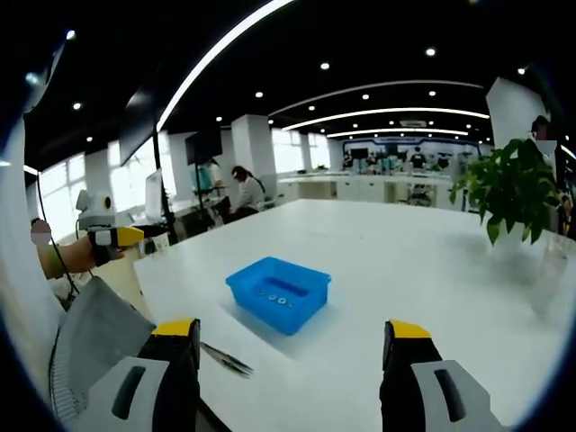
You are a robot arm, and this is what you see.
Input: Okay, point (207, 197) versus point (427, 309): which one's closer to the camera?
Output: Point (427, 309)
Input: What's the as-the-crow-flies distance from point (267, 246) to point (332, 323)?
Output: 383 mm
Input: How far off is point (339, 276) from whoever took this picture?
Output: 403 mm
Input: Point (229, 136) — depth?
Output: 4451 mm
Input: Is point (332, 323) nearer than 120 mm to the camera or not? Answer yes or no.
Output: No
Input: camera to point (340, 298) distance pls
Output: 334 mm
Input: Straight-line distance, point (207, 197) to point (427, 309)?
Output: 2524 mm
